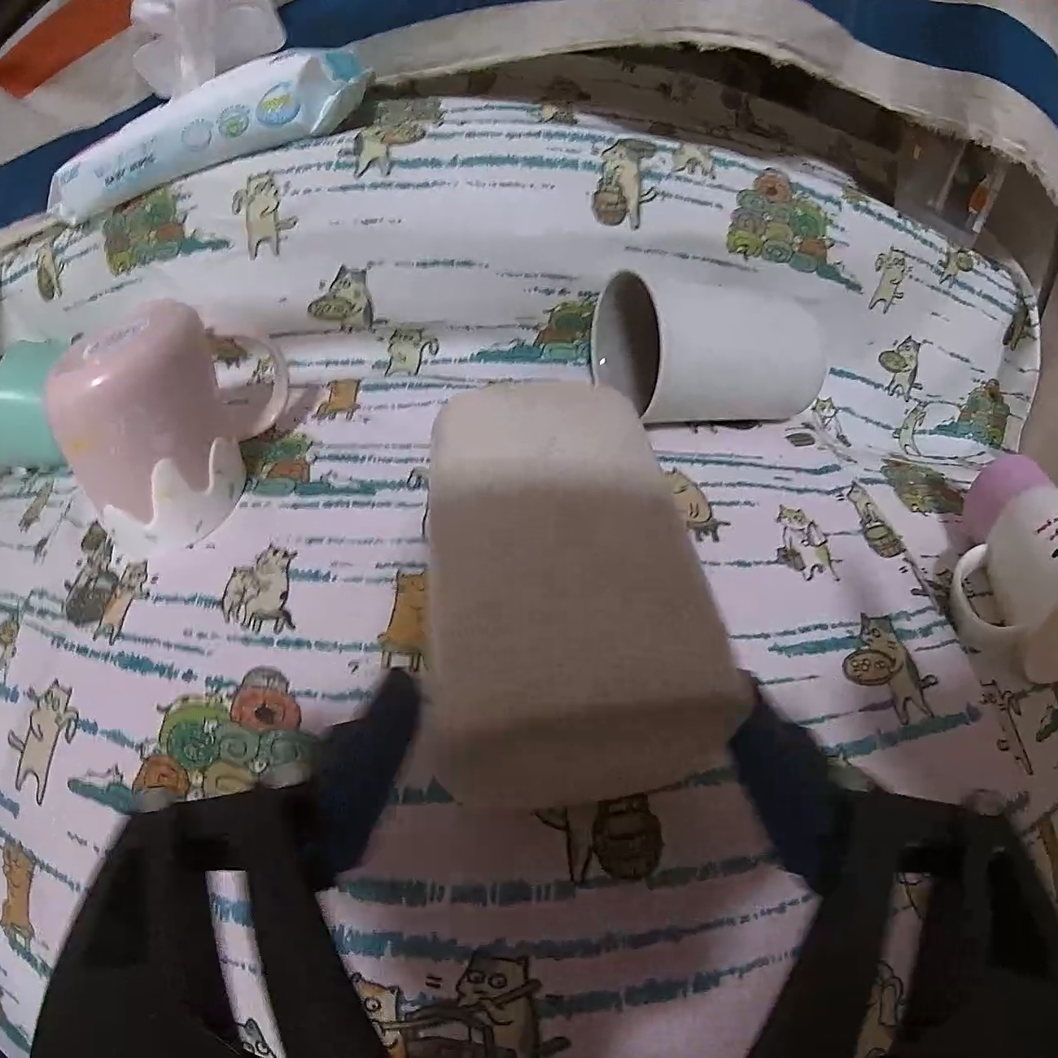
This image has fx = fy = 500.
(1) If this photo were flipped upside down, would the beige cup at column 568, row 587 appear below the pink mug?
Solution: no
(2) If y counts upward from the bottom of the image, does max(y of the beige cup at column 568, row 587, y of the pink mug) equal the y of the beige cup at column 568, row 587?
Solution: no
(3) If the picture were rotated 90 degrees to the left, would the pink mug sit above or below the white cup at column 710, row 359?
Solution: below
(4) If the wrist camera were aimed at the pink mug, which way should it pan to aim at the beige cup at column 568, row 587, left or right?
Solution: right
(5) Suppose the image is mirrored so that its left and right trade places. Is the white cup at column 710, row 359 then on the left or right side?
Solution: left
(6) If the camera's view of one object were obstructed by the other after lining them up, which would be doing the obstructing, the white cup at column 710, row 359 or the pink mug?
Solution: the pink mug
